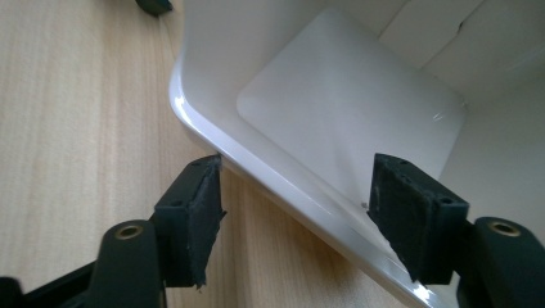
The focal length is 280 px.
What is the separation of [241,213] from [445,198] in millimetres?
97

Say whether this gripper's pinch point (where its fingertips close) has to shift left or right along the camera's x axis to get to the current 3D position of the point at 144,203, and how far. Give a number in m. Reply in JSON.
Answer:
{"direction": "left", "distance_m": 0.070}

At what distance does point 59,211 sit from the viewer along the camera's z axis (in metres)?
0.124

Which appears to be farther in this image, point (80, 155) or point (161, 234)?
point (80, 155)

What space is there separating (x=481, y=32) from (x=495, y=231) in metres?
0.181

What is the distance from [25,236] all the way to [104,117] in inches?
2.49

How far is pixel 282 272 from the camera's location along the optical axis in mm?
137

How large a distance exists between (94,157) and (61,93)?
0.041m

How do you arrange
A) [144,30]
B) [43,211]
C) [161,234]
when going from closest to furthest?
[161,234] < [43,211] < [144,30]

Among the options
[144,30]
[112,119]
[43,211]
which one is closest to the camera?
[43,211]

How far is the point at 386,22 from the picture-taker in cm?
21.0

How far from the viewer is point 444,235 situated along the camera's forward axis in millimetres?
68

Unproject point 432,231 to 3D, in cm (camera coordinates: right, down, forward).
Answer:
(3.9, 1.9, 6.8)

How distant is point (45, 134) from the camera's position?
0.135 m

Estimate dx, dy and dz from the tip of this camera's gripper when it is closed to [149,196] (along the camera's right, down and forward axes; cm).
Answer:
(-6.8, 1.5, 2.3)

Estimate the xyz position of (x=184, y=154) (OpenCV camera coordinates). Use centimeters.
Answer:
(-4.6, 0.1, 14.7)

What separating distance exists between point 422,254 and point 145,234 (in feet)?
0.222

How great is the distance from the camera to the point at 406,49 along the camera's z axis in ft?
0.696

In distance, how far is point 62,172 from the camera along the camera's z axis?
0.131m

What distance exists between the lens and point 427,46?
0.205 m

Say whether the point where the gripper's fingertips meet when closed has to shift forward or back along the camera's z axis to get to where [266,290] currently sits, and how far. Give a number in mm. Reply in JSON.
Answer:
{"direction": "forward", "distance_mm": 20}

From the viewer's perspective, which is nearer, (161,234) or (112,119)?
(161,234)

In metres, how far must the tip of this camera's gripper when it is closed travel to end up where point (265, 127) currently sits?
0.064

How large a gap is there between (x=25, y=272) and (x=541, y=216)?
212 mm

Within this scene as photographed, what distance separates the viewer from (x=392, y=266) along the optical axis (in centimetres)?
9.1

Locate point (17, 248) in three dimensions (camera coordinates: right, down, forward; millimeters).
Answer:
(-106, 40, 116)

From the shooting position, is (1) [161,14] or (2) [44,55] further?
(1) [161,14]
